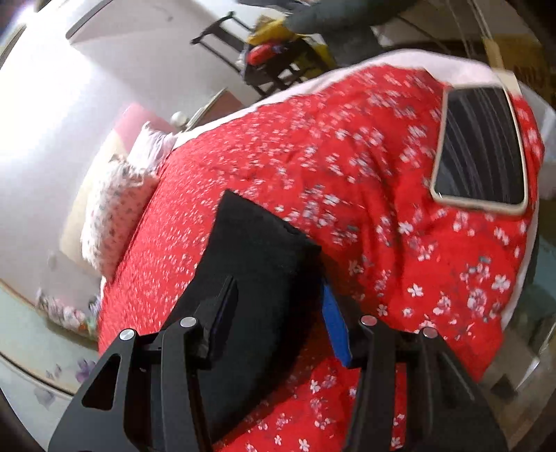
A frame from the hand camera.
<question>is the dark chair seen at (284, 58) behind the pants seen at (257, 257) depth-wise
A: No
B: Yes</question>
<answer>B</answer>
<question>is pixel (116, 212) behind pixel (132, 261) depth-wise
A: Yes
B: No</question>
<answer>A</answer>
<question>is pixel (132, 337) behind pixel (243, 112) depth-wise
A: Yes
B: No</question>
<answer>B</answer>
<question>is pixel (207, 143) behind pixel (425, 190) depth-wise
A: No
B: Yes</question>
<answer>B</answer>
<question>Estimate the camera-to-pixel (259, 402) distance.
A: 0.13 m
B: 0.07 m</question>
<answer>A</answer>
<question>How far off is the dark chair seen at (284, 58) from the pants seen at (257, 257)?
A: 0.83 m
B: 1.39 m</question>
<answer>B</answer>
